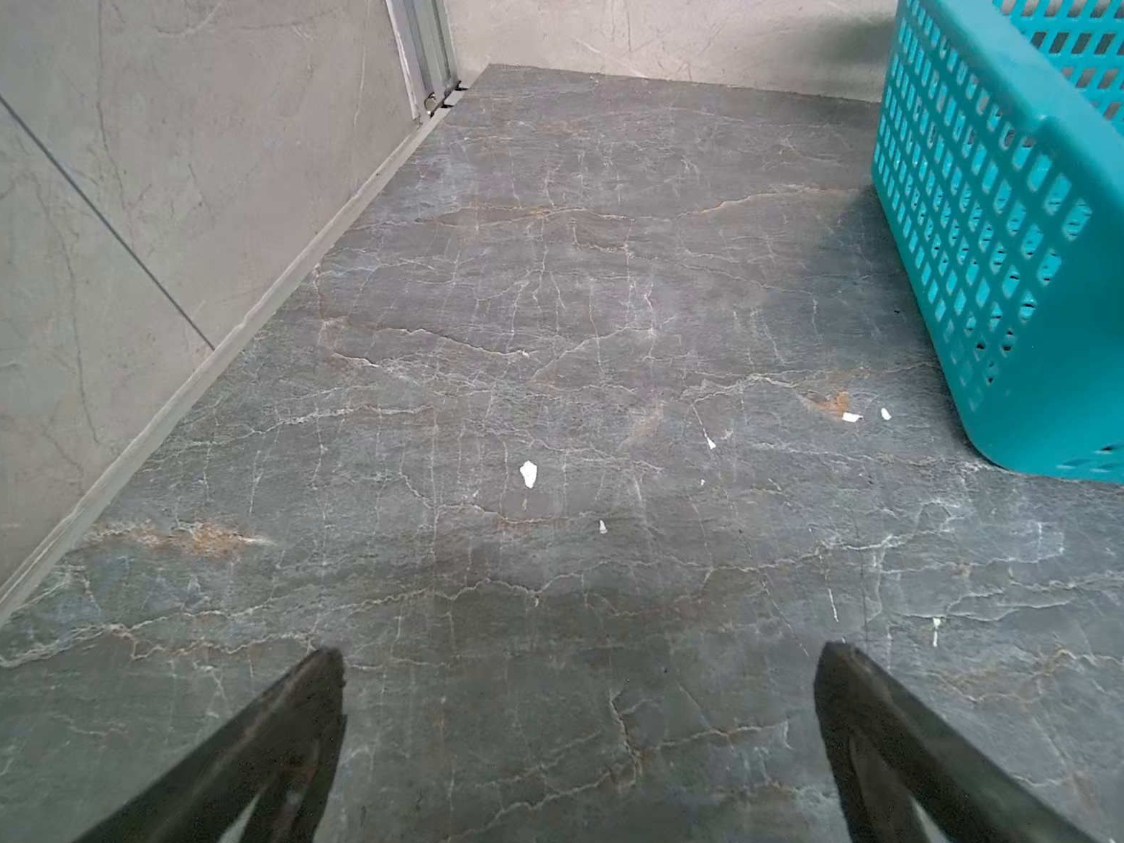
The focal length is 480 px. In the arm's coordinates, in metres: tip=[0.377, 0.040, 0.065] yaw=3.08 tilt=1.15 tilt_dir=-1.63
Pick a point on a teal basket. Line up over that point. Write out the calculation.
Teal basket: pixel (1074, 139)
Spot straight below the gripper: (586, 729)
Offset right in the picture ≈ 0.112 m
Offset up in the picture ≈ 0.089 m
Picture right, in the arm's axes = (cos(yaw), sin(yaw)) = (cos(3.08), sin(3.08)) = (-0.998, 0.062)
Picture up, in the arm's axes = (-sin(yaw), cos(yaw)) = (-0.062, -0.998)
Move = offset right × picture right + offset up × picture up = 0.112 × (-0.998, 0.062) + 0.089 × (-0.062, -0.998) = (-0.117, -0.082) m
Target = tip + move = (0.377, 0.040) + (-0.117, -0.082) = (0.260, -0.042) m
Length of the move = √((-0.117)² + (-0.082)²) = 0.143 m
Already lined up (within 0.02 m)? 0.143 ≥ 0.02, so no
